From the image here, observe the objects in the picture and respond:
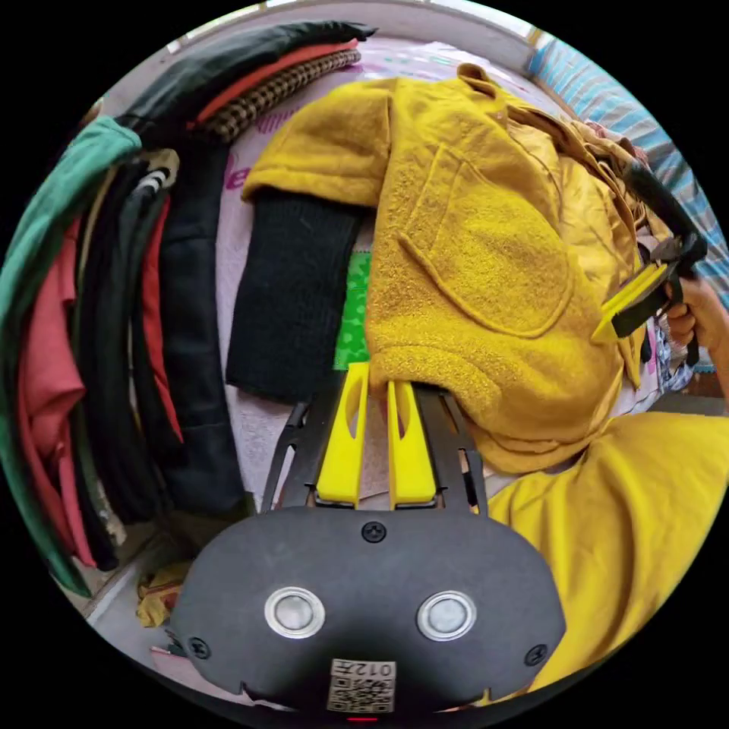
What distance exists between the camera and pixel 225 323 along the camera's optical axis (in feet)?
0.647

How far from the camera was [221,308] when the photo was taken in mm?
197

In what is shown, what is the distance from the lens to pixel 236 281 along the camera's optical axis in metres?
0.195

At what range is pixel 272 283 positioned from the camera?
0.546 ft

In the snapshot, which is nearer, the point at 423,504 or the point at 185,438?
the point at 423,504

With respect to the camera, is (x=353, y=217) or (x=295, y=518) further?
(x=353, y=217)

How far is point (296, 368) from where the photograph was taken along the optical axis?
6.83 inches

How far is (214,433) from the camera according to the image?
0.185 meters

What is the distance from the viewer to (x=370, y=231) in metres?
0.198

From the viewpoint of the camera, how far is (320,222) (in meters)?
0.170

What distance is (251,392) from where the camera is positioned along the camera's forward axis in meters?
0.174

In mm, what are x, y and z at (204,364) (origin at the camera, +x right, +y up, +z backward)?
(-167, 7, -185)

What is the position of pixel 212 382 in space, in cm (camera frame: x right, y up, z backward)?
(-15.9, -1.1, -18.8)

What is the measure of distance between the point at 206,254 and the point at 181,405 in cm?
16.8

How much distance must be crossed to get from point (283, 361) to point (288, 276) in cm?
7.4

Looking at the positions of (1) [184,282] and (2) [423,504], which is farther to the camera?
(1) [184,282]

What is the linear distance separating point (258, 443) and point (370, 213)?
27.1 cm

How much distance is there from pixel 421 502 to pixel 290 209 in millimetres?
243

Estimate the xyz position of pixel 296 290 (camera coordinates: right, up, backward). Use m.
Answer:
(-0.060, 0.069, -0.169)

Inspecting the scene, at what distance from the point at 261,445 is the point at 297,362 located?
0.099 metres

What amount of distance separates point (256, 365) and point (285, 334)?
0.037 m
